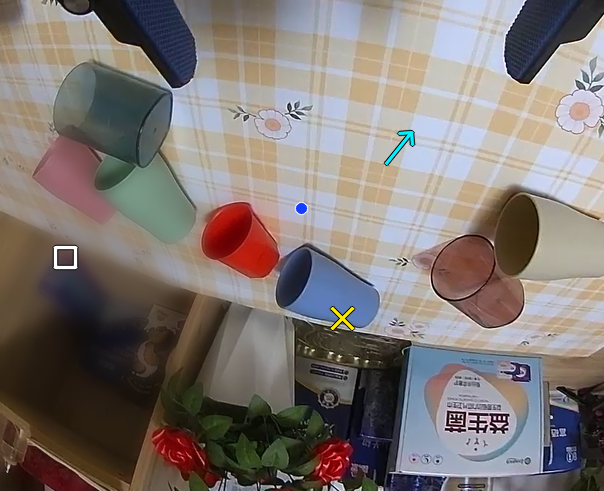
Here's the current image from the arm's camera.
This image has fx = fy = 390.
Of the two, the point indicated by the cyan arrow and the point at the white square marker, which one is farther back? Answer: The point at the white square marker.
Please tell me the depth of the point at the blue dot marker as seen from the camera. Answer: 37.5 centimetres.
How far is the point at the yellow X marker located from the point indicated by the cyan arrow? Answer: 22.8 centimetres.
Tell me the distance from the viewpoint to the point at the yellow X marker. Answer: 42.2 centimetres.
